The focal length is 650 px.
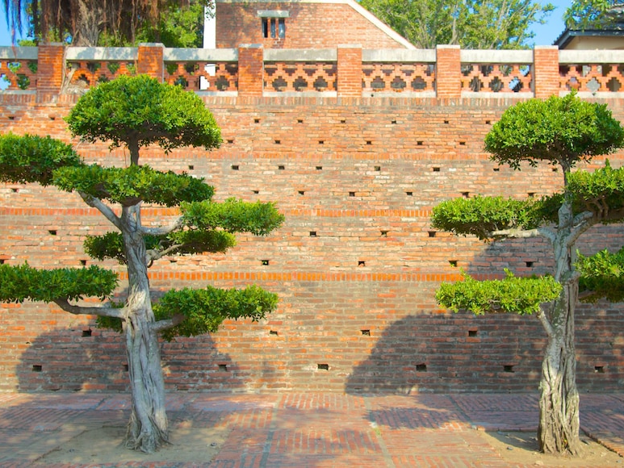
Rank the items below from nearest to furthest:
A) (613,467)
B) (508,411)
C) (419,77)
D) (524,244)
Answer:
(613,467) < (508,411) < (524,244) < (419,77)

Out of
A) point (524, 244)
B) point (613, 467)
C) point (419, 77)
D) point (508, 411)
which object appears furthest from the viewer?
point (419, 77)

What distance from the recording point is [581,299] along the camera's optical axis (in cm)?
724

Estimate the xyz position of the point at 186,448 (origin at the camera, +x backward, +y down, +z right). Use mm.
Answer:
(-7140, 2336, -1369)

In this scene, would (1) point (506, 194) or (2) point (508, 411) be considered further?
(1) point (506, 194)

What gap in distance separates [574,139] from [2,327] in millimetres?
8664

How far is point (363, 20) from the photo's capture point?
19.1 meters

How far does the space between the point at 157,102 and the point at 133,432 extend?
3.57 meters

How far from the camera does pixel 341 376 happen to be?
396 inches

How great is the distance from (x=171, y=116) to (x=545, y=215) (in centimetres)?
428

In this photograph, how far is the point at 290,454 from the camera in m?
6.89

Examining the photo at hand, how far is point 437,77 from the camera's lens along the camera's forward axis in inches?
449

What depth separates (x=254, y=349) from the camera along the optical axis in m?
10.2

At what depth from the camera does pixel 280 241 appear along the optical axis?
10605mm

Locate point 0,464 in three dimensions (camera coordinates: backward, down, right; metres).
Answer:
(-6.63, 2.30, -3.11)

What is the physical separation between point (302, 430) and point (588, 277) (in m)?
3.76

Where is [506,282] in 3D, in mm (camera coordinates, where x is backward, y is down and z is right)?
(-6541, 491, 1988)

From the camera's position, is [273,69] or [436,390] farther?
[273,69]

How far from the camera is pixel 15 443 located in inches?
292

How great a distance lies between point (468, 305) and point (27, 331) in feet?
23.3

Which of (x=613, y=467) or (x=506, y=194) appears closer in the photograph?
(x=613, y=467)

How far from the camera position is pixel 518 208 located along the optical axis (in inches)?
279

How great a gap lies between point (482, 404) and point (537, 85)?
5.66 metres
